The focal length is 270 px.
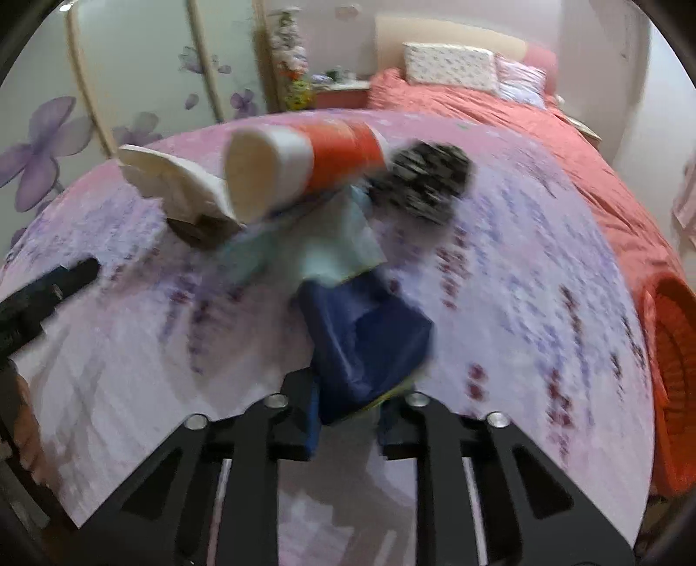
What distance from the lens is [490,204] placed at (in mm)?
198

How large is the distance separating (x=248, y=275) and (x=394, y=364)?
12.4cm

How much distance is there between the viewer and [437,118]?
1.075ft

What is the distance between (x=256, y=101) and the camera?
156.6cm

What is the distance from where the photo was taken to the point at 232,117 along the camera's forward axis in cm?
134.2

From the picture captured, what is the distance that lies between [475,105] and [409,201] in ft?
5.087

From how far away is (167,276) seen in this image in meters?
0.174

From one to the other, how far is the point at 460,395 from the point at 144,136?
1326mm

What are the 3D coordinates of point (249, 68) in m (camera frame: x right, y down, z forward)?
(-0.696, -1.520, 1.344)

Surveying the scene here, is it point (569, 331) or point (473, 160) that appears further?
point (473, 160)

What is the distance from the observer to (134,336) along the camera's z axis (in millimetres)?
143

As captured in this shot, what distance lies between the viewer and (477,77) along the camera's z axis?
1.259m

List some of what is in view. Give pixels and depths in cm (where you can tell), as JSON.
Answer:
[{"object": "bed", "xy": [544, 261], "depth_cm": 15.8}, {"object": "dark blue wrapper", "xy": [370, 340], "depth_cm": 8.4}, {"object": "orange basket", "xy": [670, 392]}]

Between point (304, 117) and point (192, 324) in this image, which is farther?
point (304, 117)

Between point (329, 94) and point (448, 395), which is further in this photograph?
point (329, 94)

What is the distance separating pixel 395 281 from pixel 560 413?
0.416 ft

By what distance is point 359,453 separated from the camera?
0.103m

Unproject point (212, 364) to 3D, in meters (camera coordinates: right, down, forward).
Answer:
(-0.076, 0.045, 0.132)
